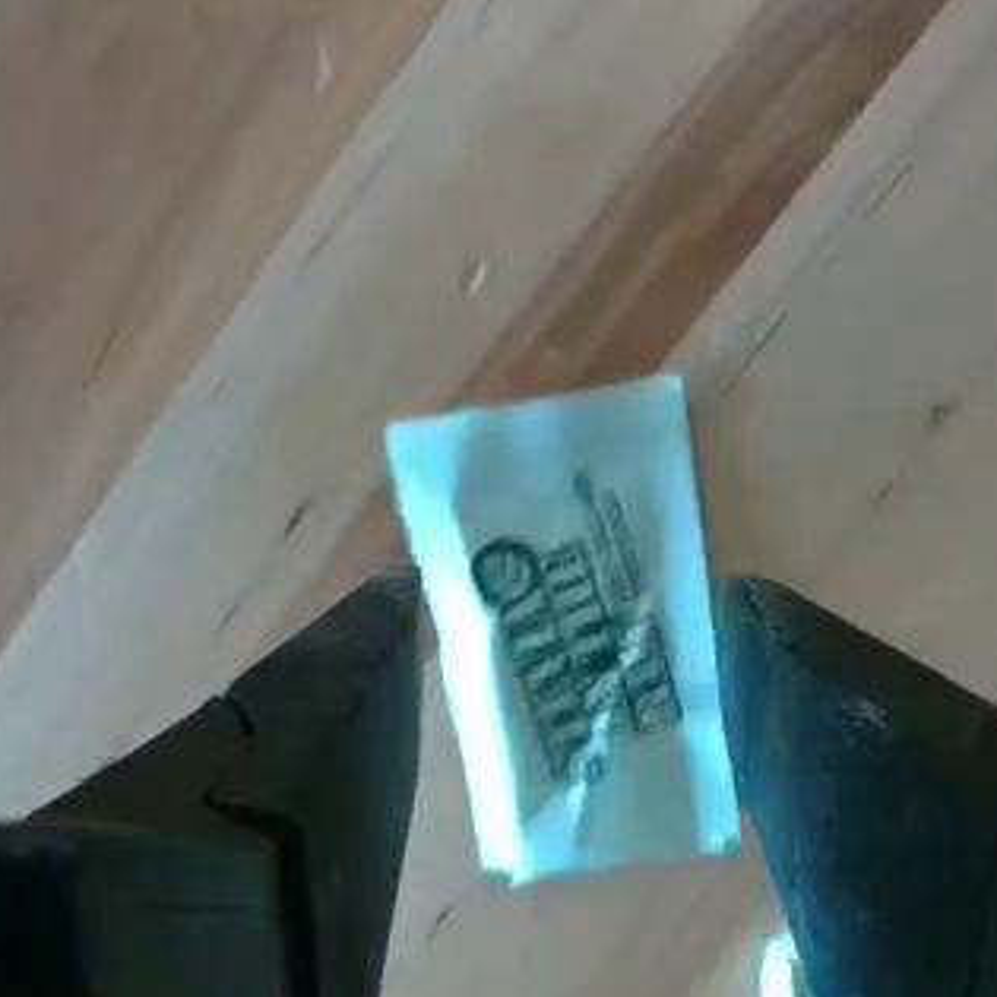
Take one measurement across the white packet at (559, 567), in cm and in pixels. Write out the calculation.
Actual span ~ 6.0 cm
Edges: (532, 404), (609, 866)
Span in pixels = sqrt((609 - 532)**2 + (866 - 404)**2) = 468 px
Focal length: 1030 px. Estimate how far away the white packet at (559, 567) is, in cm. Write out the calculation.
Distance from the camera = focal length * actual span / span in pixels = 1030 * 6.0 / 468 = 13.2 cm
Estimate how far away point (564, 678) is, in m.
0.125
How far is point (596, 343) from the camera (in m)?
0.120
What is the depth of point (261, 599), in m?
0.127
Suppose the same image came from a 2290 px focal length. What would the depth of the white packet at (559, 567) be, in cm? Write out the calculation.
Distance from the camera = focal length * actual span / span in pixels = 2290 * 6.0 / 468 = 29.4 cm
